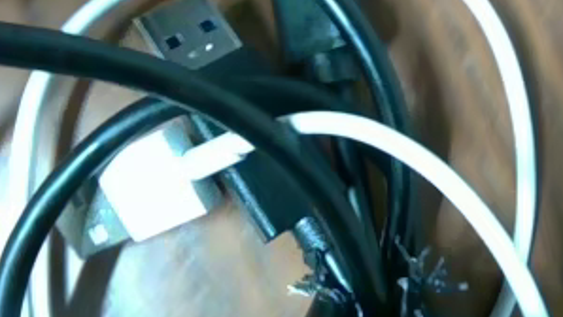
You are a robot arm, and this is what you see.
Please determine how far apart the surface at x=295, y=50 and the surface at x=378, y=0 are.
~0.7 inches
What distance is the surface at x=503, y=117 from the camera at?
~4.1 inches
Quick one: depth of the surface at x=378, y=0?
~4.2 inches
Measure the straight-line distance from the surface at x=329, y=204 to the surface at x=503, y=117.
~1.5 inches
